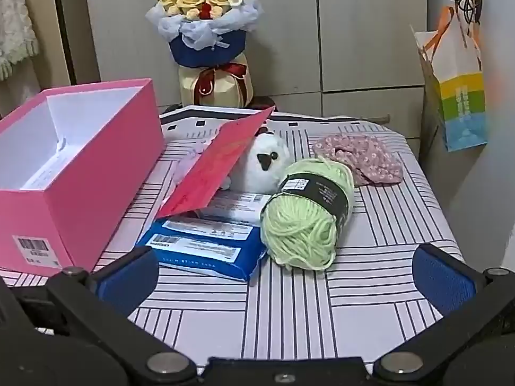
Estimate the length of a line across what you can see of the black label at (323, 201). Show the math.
True size ≈ 6.7 cm
Edges: (280, 185), (348, 211)
Size in the image = √((348 − 280)² + (211 − 185)²) = 73 px
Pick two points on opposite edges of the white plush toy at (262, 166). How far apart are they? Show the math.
True size ≈ 7.0 cm
Edges: (246, 192), (281, 139)
Size in the image = √((281 − 246)² + (192 − 139)²) = 64 px
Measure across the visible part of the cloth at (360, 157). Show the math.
True size ≈ 10.2 cm
Edges: (330, 135), (395, 183)
Size in the image = √((395 − 330)² + (183 − 135)²) = 81 px
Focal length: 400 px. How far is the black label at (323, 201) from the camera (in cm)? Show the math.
Depth = focal length × true size ÷ size in the image = 400 × 6.7 ÷ 73 = 36.7 cm
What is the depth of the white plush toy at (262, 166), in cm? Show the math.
Depth = focal length × true size ÷ size in the image = 400 × 7.0 ÷ 64 = 43.8 cm
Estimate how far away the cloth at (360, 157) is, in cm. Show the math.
Depth = focal length × true size ÷ size in the image = 400 × 10.2 ÷ 81 = 50.4 cm
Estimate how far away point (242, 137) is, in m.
0.45
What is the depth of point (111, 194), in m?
0.41
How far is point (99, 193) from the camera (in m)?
0.38
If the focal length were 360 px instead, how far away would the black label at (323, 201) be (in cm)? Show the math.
Depth = focal length × true size ÷ size in the image = 360 × 6.7 ÷ 73 = 33.0 cm
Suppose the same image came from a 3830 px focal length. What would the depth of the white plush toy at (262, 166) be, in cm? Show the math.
Depth = focal length × true size ÷ size in the image = 3830 × 7.0 ÷ 64 = 418.9 cm
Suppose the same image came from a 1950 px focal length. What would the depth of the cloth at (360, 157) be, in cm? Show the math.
Depth = focal length × true size ÷ size in the image = 1950 × 10.2 ÷ 81 = 245.6 cm
